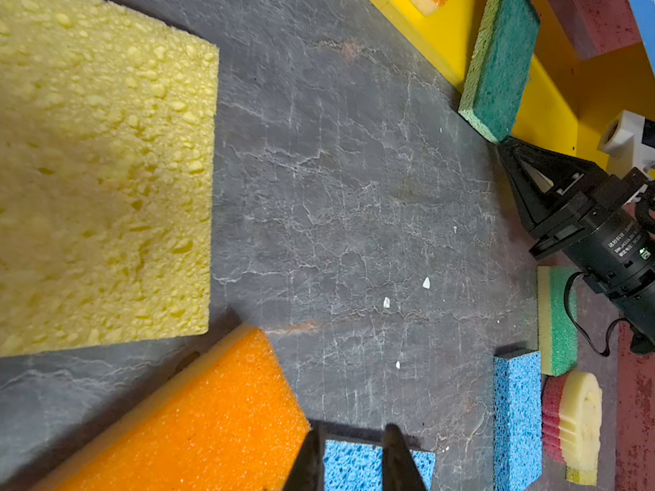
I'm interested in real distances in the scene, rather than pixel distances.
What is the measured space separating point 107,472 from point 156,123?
12.2 cm

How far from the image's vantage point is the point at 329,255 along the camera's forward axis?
0.23m

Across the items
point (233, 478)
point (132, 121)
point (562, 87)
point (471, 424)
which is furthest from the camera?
point (562, 87)

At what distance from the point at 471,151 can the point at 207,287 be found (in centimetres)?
27.3

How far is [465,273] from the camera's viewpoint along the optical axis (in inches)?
13.00

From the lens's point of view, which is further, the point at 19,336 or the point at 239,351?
the point at 239,351

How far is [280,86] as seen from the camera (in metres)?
0.21

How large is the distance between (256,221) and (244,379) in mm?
73

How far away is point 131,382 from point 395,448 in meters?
0.12

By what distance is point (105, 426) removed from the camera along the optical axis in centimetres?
15.9

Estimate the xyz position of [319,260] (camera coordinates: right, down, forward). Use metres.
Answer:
(-0.004, 0.008, 0.226)

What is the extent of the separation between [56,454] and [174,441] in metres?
0.04

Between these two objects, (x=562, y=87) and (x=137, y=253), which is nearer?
(x=137, y=253)

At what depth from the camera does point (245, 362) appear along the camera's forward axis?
0.574ft

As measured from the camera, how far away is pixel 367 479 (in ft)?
0.75

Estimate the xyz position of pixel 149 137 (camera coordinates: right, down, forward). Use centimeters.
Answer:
(-7.0, -4.0, 15.4)

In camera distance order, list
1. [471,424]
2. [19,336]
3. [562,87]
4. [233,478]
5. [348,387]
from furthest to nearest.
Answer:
[562,87] > [471,424] > [348,387] > [233,478] > [19,336]

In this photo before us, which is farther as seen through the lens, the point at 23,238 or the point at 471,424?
the point at 471,424

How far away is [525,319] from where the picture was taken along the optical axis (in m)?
0.41

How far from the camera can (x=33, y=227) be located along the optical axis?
0.432 feet

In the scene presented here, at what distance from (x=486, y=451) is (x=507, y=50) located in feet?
1.12

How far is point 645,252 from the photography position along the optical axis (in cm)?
27.8

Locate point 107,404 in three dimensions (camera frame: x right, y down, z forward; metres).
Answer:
(-0.087, 0.059, 0.159)
